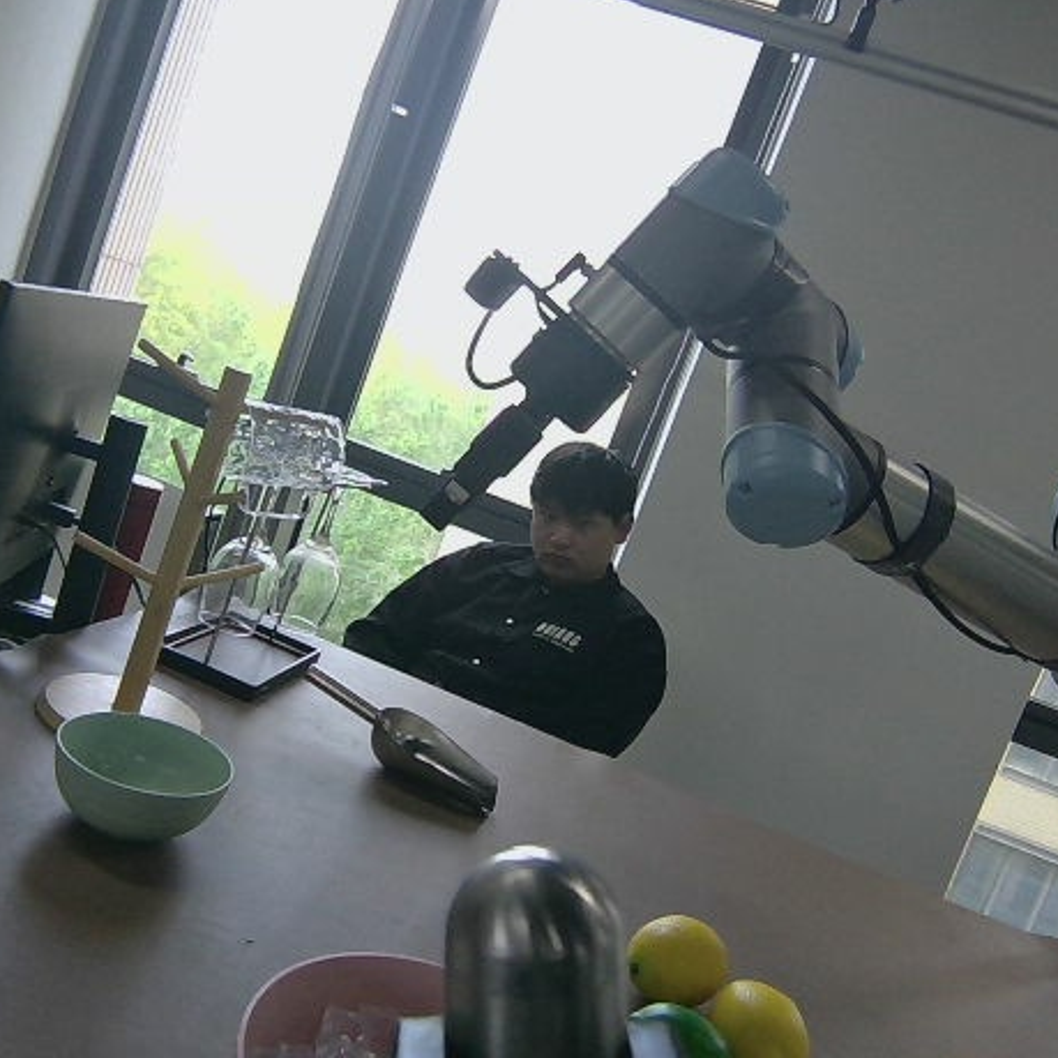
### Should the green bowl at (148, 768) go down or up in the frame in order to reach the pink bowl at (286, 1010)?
down

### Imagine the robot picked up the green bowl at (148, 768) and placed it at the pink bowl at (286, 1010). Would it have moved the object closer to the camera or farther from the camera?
closer

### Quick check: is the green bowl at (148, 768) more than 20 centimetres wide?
no

